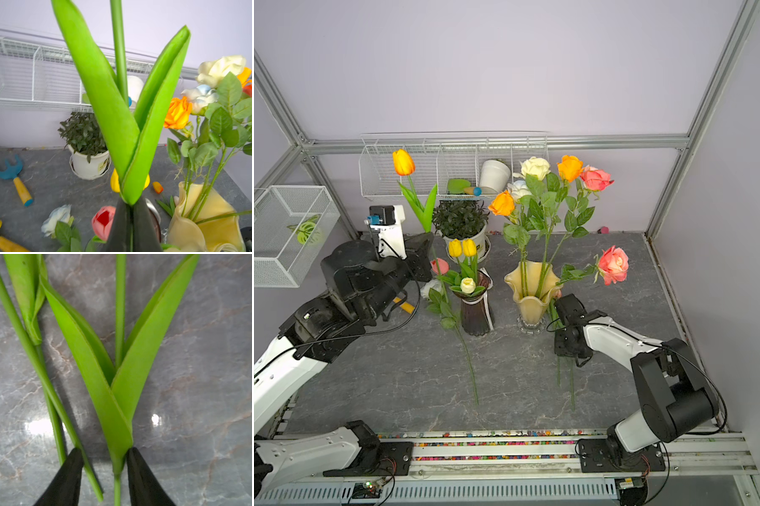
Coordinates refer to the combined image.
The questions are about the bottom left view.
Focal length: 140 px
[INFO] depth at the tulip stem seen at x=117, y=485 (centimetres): 10
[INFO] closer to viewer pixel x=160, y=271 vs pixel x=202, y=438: pixel x=160, y=271
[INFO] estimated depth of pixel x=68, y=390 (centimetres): 8
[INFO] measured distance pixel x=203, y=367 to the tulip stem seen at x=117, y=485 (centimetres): 9
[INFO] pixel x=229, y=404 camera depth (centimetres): 10
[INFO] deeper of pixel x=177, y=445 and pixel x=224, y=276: pixel x=177, y=445
